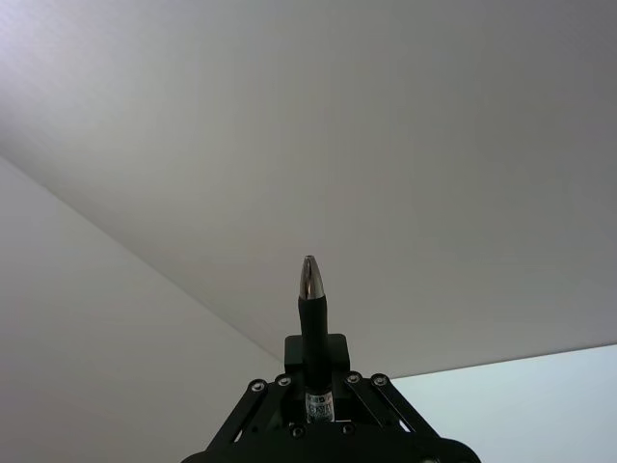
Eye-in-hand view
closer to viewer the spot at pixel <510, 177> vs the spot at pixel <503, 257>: spot at pixel <510, 177>
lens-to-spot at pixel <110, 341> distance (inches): 29.4
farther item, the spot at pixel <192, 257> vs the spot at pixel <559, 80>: spot at pixel <192, 257>
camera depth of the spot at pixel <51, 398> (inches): 26.3
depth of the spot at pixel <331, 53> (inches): 12.0
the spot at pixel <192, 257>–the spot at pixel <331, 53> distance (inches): 19.0
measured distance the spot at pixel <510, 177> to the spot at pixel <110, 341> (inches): 29.7
